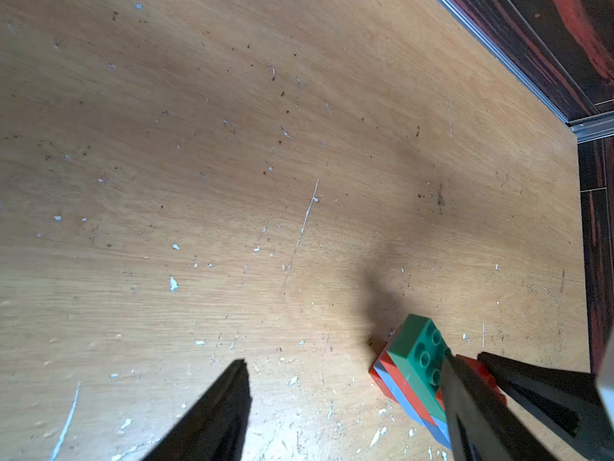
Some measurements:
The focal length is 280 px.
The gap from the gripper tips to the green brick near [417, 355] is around 103 mm.
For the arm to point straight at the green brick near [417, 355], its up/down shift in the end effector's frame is 69 mm down.
